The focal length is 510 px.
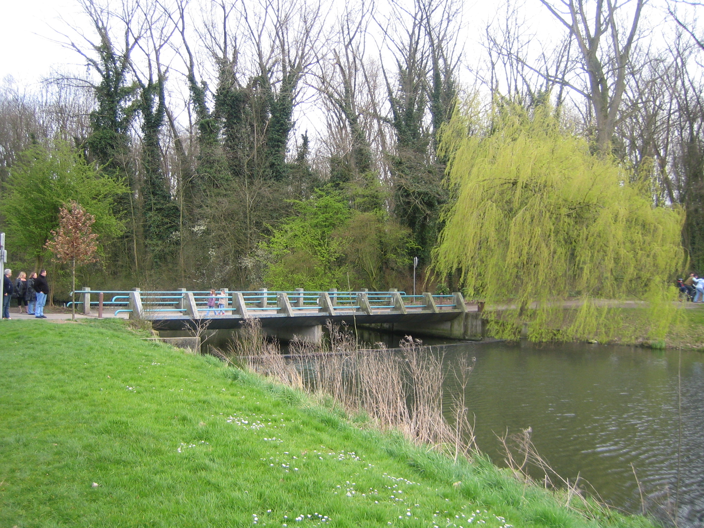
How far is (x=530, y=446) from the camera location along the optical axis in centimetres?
923

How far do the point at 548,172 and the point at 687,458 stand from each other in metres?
8.36

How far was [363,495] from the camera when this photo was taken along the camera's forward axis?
4133 mm

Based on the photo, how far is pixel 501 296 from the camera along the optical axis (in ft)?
53.8

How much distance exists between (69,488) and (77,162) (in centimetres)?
2630

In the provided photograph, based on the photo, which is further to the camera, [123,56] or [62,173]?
[123,56]

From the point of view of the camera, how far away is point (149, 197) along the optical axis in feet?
105

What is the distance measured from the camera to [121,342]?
11.0 metres

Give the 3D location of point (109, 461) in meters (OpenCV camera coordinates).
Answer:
(-2.09, 1.71, 4.40)

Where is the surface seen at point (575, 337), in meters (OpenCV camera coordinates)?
(8.71, 2.85, 19.84)

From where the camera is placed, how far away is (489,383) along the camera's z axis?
1434cm

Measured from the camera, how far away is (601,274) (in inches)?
581

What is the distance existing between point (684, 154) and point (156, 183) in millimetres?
31937

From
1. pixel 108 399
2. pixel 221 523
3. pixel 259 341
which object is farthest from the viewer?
pixel 259 341

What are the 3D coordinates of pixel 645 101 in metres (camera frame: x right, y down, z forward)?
(14.00, -7.77, 24.34)

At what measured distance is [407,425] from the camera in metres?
7.27

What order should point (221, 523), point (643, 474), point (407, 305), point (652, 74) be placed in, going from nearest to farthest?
point (221, 523), point (643, 474), point (407, 305), point (652, 74)

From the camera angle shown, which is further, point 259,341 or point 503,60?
point 503,60

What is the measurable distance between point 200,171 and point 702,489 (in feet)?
92.9

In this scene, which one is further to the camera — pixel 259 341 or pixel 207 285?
pixel 207 285

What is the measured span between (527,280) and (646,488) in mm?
8085

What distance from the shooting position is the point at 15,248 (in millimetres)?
26297

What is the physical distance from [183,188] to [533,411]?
87.3ft
